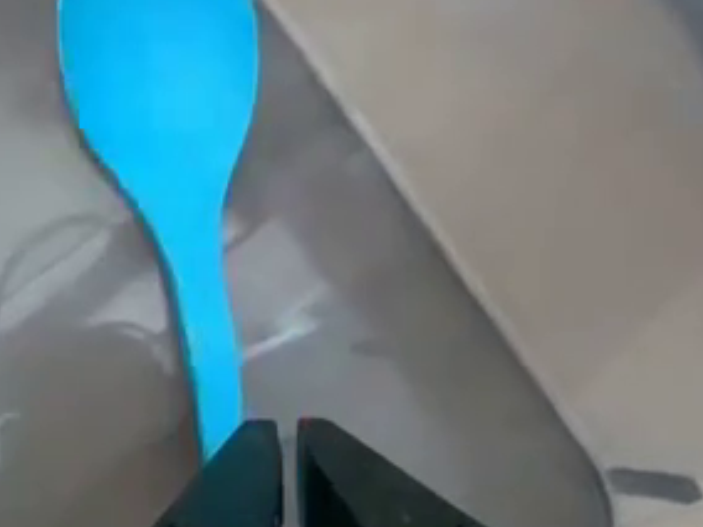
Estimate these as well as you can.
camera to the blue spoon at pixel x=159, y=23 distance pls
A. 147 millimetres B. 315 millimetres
A.
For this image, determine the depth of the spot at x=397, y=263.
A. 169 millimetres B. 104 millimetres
A.
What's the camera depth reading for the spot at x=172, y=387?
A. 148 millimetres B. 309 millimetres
A.
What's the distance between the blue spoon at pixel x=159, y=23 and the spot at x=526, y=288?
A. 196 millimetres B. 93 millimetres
B.
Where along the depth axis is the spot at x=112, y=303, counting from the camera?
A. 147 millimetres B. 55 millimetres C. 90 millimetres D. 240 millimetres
A.
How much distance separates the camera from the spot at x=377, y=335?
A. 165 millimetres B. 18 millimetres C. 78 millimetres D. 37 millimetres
A.
